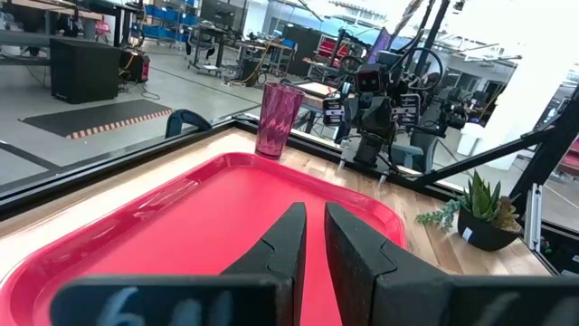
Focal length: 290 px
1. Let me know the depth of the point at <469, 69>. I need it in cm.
approx. 428.9 centimetres
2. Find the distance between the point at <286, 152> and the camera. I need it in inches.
approx. 28.9 inches
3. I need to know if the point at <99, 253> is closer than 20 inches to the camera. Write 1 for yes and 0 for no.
1
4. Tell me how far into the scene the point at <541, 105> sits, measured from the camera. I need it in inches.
approx. 154.2 inches
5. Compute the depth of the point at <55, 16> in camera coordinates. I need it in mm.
approx. 2985 millimetres
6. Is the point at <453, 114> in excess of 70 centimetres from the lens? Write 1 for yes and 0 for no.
1
